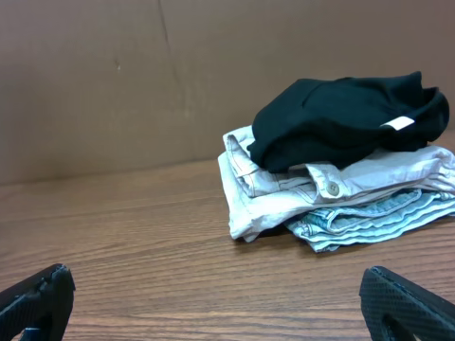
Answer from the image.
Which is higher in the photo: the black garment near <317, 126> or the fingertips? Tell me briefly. In the photo, the black garment near <317, 126> appears higher than the fingertips.
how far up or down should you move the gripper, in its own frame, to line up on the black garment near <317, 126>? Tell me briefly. It's 0.024 m down.
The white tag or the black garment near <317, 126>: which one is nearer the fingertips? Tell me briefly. It would be the black garment.
